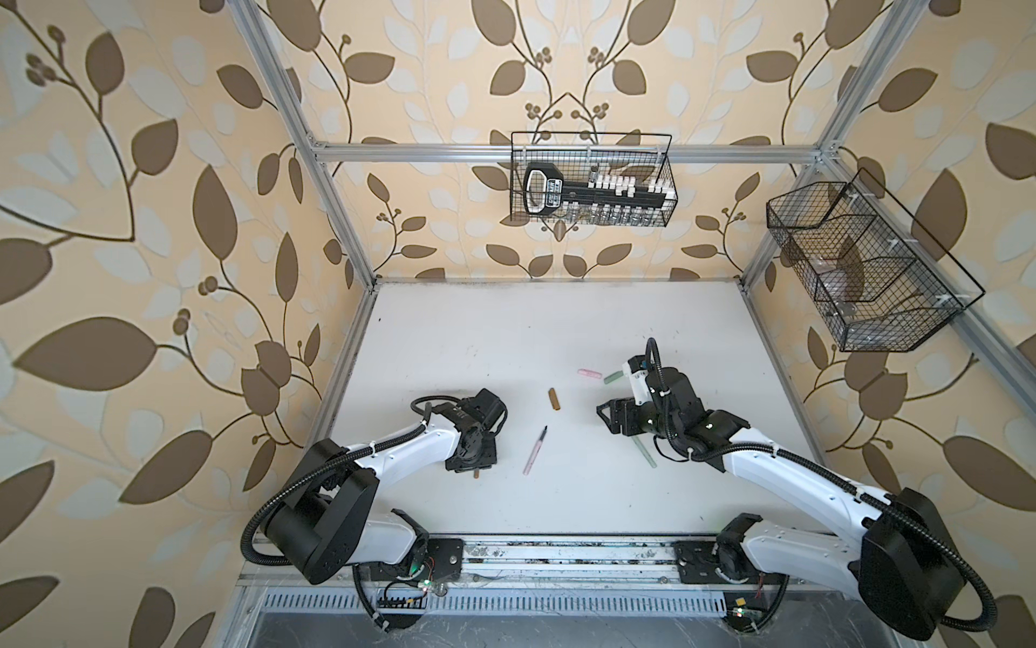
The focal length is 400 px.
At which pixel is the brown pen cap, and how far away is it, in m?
(555, 402), 0.957 m
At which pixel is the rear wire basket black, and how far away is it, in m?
(559, 177), 0.830 m
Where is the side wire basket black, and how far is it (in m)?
(833, 235), 0.870 m
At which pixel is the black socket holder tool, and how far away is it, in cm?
(599, 199), 85.5 cm
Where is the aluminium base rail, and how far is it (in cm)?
(502, 576), 73.8 cm
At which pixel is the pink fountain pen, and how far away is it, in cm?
(534, 453), 88.3 cm
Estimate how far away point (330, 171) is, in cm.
99.2
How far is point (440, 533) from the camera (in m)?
0.787
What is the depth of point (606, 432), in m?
0.914
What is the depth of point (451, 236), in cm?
113.8
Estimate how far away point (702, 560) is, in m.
0.750
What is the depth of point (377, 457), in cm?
48.7
